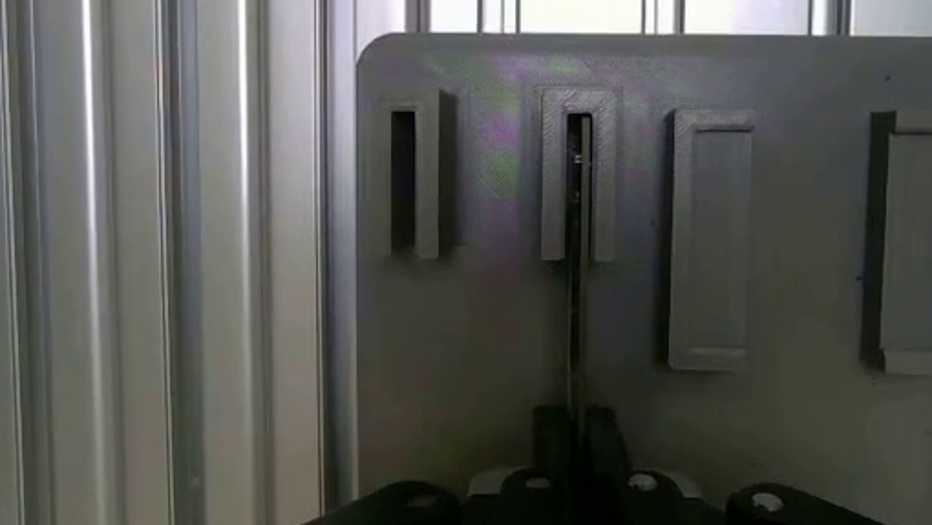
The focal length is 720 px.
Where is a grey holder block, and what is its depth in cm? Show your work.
Location: (925, 154)
Edges: (912, 374), (926, 109)
Size in the image = sqrt((926 - 912)^2 + (374 - 109)^2) = 265 px
Actual size: about 5.8 cm
Distance = focal length * actual size / size in the image = 720 * 5.8 / 265 = 15.8 cm
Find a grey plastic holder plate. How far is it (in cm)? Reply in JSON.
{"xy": [742, 271], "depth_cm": 15.9}
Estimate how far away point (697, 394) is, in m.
0.169
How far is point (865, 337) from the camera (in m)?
0.165
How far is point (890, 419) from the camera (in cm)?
16.7
